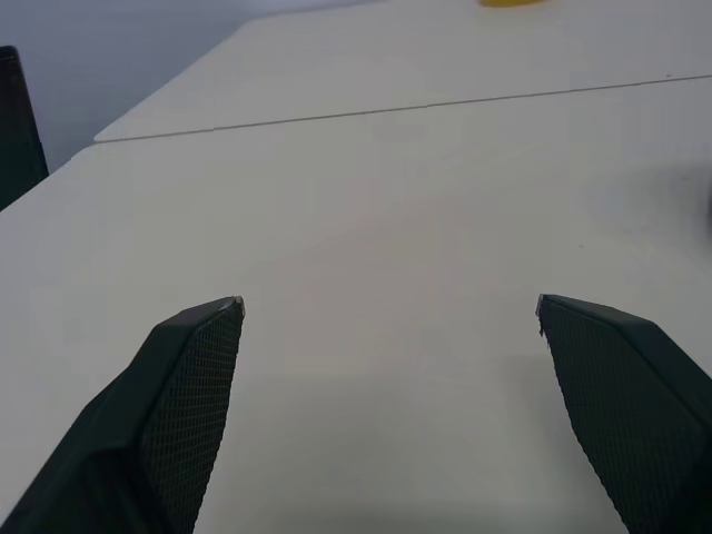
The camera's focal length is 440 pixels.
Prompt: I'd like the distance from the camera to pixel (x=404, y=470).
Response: 10.8 cm

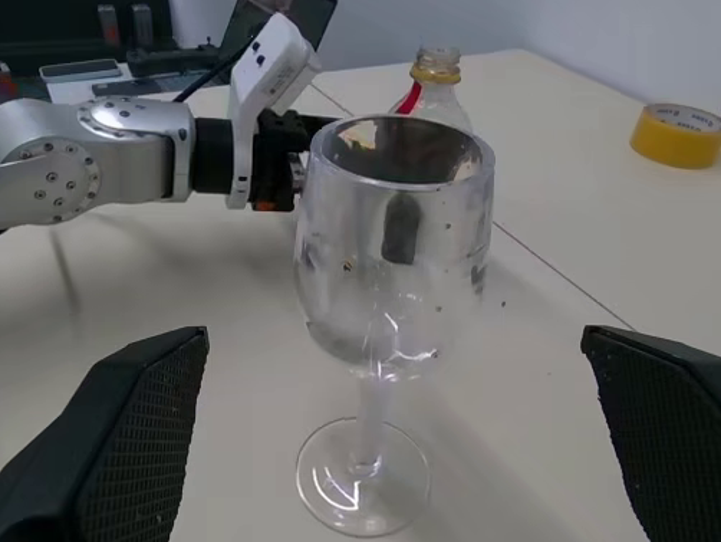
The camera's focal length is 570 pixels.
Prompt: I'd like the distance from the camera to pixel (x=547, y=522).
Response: 26.5 cm

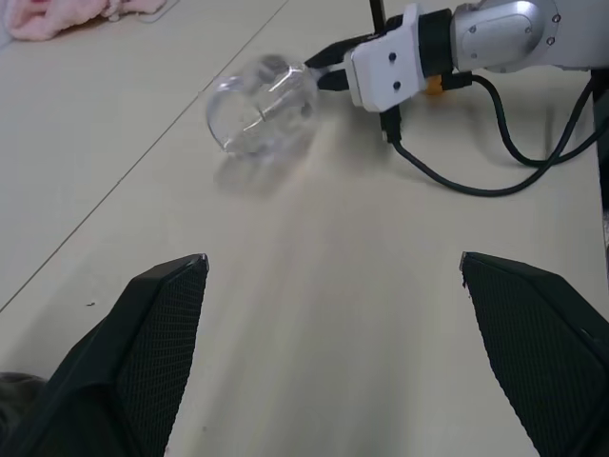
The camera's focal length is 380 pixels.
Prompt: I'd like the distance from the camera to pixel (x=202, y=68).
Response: 45.2 cm

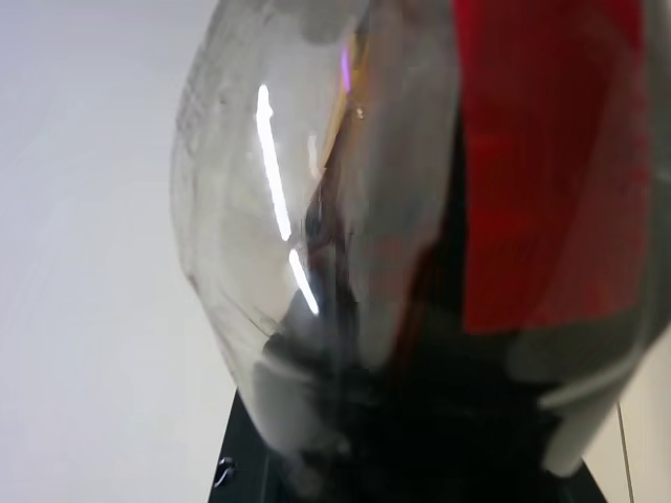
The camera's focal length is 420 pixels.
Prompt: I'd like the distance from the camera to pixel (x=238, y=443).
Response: 7.6 cm

